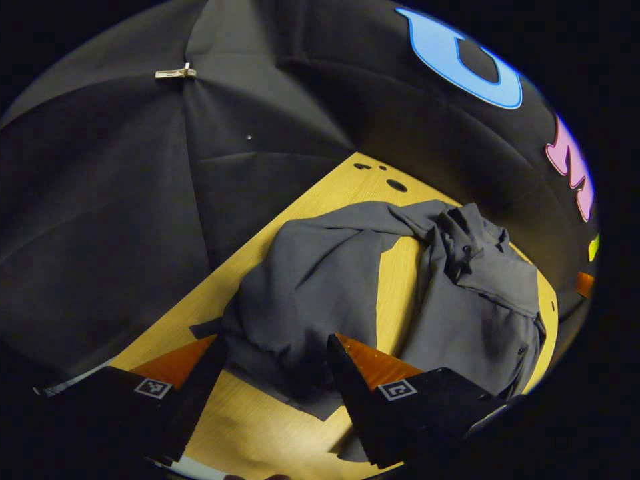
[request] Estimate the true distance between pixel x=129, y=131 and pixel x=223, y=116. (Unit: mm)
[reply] 235mm
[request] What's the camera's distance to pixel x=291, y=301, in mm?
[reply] Maybe 173mm.
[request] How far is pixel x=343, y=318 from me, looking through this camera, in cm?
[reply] It's about 18.1cm away.
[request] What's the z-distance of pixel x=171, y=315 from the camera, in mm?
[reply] Estimated at 140mm.
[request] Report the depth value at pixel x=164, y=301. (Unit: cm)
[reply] 52.7cm, roughly.
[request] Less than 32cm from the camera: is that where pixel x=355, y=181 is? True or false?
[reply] false
